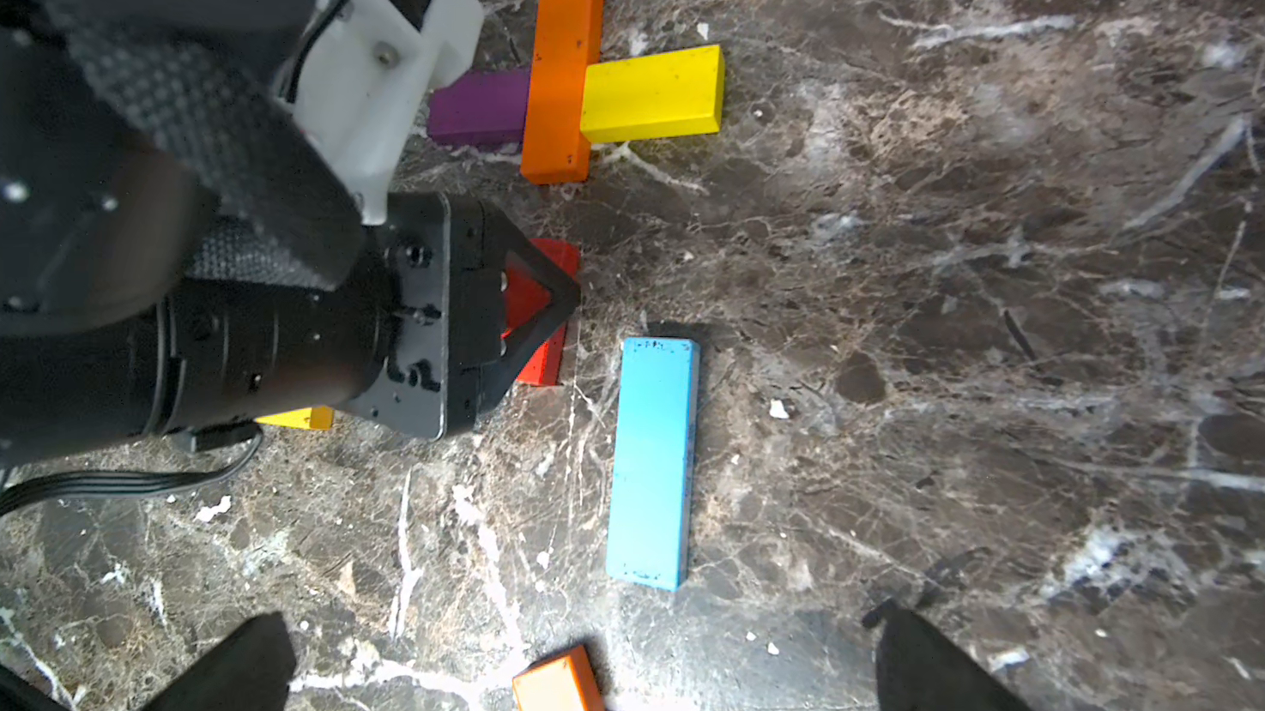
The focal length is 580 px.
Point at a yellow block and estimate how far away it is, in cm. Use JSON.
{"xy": [650, 98], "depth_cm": 24.5}
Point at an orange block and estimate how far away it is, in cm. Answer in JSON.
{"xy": [571, 5], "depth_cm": 27.2}
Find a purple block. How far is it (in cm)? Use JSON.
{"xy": [479, 112], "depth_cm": 28.6}
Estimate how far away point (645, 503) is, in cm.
21.9
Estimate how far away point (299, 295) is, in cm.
14.8
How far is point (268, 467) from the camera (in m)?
0.330
